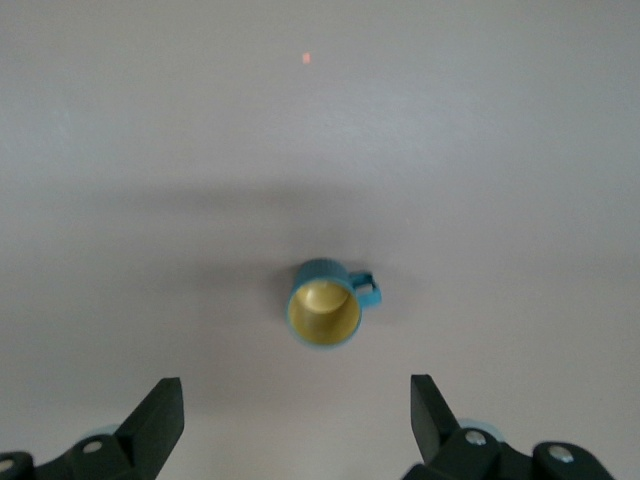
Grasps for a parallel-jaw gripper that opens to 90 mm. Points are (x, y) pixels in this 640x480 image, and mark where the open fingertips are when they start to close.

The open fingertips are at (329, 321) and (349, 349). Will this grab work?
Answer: Yes

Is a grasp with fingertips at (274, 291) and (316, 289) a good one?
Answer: Yes

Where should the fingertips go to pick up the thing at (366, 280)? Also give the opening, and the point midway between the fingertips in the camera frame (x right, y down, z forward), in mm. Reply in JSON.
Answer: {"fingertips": [[284, 304], [341, 348]], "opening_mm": 86, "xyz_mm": [-11, 100, 452]}

